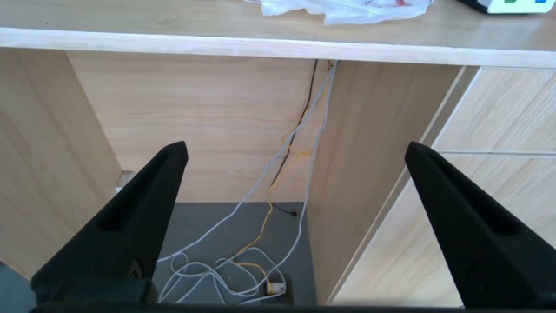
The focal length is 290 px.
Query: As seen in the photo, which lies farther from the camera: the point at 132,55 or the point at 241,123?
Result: point at 241,123
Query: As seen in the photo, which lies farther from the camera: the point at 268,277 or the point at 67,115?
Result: point at 268,277
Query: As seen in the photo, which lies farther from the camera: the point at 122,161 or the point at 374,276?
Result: point at 122,161
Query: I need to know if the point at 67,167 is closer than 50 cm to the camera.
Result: Nope
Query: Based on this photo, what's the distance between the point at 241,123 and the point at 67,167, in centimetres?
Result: 51.1
